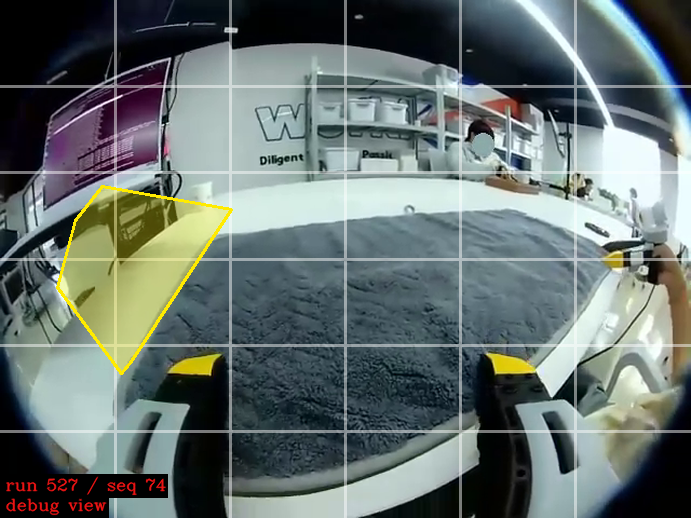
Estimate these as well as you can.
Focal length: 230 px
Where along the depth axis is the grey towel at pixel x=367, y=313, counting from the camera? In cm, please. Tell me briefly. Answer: Roughly 15.9 centimeters.
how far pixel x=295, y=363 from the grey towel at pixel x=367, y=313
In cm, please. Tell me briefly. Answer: roughly 6.3 centimeters
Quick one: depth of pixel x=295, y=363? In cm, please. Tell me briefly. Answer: About 11.7 centimeters.
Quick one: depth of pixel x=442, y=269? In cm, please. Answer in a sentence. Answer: Pixel x=442, y=269 sits about 21.2 centimeters away.
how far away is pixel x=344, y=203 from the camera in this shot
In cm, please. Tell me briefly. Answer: Roughly 53.8 centimeters.
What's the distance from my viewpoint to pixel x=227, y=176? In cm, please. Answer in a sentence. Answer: Pixel x=227, y=176 sits about 224.2 centimeters away.
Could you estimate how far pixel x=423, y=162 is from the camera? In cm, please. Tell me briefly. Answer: 264.9 centimeters from the camera.
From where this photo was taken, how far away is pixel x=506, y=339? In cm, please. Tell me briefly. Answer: About 12.3 centimeters from the camera.
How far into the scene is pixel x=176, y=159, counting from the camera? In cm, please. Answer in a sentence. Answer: The depth is 183.0 centimeters.
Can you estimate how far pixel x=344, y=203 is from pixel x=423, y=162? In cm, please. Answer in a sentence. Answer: It's about 256.8 centimeters.
